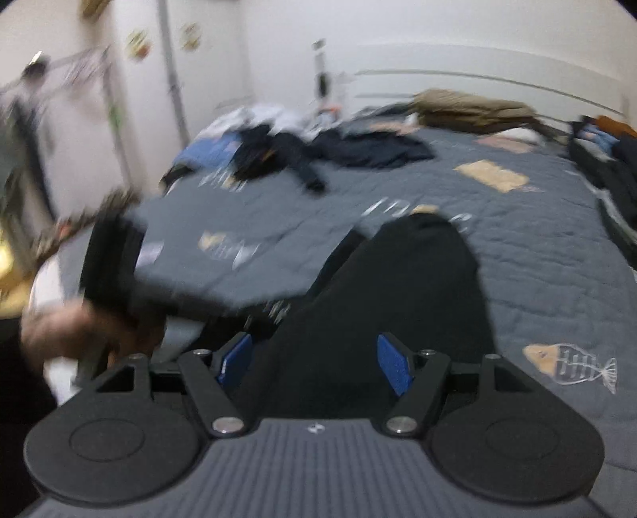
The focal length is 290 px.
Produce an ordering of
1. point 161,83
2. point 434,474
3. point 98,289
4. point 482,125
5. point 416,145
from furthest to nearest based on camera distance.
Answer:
point 161,83 → point 482,125 → point 416,145 → point 98,289 → point 434,474

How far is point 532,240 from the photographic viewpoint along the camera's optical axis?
0.415 m

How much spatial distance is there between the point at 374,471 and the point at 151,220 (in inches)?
30.21

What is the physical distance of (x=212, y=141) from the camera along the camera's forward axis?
3.833ft

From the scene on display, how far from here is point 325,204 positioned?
1.973 feet

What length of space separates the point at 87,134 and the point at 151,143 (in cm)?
63.5

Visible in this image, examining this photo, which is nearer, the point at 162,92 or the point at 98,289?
the point at 98,289

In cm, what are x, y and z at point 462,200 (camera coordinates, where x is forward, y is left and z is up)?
(56.8, -31.4, 14.5)

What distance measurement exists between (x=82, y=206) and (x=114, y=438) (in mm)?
2657

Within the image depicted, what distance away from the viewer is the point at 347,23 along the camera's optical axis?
4.997 ft

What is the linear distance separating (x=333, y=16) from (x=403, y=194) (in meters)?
1.873

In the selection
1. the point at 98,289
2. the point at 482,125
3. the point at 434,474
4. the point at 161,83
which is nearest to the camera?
the point at 434,474

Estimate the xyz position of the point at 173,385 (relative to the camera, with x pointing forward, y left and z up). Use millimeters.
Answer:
(79, 44, -36)

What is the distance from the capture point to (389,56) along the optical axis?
57.90 inches

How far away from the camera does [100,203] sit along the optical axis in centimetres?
197.1

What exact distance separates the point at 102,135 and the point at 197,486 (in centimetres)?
268.6

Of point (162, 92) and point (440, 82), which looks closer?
point (440, 82)

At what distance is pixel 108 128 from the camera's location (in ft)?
5.881

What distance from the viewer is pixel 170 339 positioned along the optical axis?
32.4cm

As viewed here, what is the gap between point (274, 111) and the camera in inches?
51.01

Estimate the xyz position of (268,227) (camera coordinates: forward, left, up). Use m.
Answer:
(0.545, 0.087, 0.076)

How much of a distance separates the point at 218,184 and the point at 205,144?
1.647 feet

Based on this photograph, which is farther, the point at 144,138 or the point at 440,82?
the point at 144,138
